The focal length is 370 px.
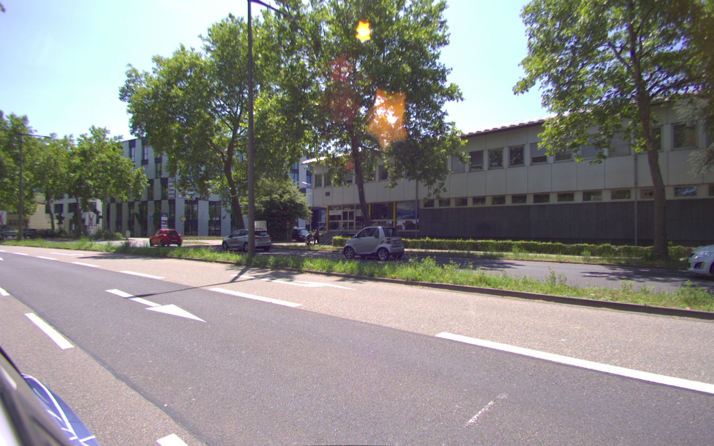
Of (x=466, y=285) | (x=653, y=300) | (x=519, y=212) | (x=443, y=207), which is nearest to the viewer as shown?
(x=653, y=300)

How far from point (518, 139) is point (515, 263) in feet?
47.5

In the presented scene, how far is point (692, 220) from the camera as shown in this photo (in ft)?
67.4

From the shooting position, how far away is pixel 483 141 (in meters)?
28.1

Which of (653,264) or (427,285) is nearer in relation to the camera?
(427,285)

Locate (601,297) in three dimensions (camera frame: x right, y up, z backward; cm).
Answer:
(473, -139, -702)

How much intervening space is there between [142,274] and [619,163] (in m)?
25.8

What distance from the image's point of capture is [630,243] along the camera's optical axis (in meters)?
22.6

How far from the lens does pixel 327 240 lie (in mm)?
36495

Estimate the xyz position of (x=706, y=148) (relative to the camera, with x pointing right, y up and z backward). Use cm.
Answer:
(1683, 336, -1757)

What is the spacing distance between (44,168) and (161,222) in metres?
17.0

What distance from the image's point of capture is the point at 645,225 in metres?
21.9

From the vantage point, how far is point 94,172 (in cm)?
5524

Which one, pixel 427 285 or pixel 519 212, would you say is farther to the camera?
pixel 519 212

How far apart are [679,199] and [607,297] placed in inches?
779

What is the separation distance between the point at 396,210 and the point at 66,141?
54397mm

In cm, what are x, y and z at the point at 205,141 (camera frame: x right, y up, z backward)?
(-1035, 553, -2638)

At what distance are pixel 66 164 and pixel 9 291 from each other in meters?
55.1

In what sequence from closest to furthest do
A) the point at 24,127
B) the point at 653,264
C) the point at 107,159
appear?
1. the point at 653,264
2. the point at 24,127
3. the point at 107,159

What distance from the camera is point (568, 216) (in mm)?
24678

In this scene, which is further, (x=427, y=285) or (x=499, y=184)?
(x=499, y=184)

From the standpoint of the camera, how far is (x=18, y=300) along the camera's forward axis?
796 cm

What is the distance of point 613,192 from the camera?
23174mm
